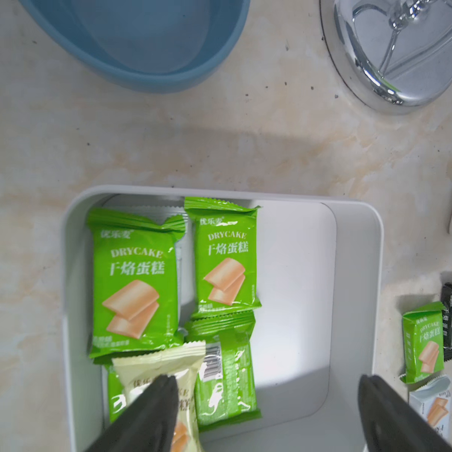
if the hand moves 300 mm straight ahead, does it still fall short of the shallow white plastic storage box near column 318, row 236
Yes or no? No.
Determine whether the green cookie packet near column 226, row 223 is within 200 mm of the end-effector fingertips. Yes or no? Yes.
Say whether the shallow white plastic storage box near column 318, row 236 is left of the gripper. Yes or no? No.
